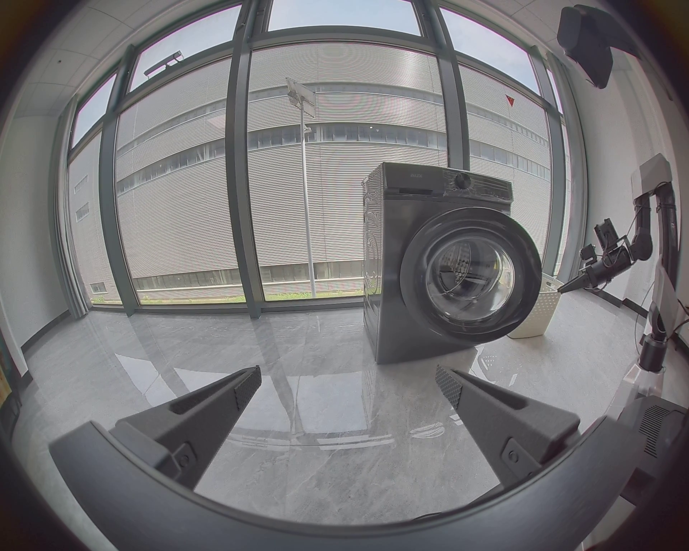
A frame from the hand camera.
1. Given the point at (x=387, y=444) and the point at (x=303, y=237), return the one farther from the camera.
The point at (x=303, y=237)
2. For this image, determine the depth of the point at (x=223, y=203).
About 108.2 cm
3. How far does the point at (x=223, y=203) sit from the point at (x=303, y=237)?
About 61.2 cm
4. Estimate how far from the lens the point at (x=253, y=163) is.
About 103.9 cm
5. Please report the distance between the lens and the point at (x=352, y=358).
About 86.3 cm
